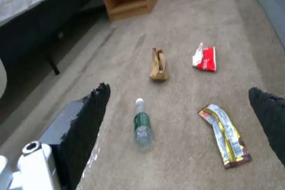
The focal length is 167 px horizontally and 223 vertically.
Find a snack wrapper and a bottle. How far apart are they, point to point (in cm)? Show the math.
Snack wrapper: pixel (225, 136), depth ≈ 48.7 cm
Bottle: pixel (142, 128), depth ≈ 53.4 cm
Gap in the image plane ≈ 25.0 cm
Depth gap = 53.4 - 48.7 = 4.7 cm
Straight-line distance = sqrt(gap in the image plane^2 + depth gap^2) = sqrt(25.0^2 + 4.7^2) = 25.4 cm
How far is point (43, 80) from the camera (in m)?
1.097
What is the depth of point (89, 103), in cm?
9.4
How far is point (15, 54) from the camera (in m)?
0.852
